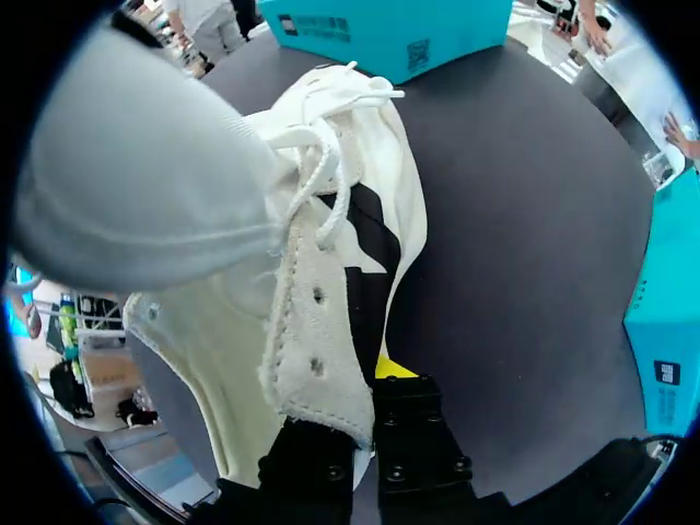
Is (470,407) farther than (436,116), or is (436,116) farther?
(436,116)

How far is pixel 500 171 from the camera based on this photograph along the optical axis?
18.8 cm

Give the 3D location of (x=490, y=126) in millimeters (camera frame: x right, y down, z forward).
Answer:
(141, -162, 196)

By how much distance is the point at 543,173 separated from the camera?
179 mm

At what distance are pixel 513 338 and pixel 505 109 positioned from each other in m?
0.27

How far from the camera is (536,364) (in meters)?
0.16

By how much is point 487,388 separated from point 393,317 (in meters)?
0.11

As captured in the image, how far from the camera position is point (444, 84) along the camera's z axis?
213mm

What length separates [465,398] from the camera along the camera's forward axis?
0.17 m

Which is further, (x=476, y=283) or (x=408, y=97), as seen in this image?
(x=408, y=97)

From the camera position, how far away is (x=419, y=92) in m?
0.22

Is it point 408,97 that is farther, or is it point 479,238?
point 408,97

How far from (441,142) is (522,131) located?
0.11m

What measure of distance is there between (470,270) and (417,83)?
243 mm

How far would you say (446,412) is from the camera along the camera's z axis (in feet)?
0.55

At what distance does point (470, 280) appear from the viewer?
0.595ft

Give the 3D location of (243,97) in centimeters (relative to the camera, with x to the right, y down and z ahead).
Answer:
(-21.4, -29.9, 27.6)
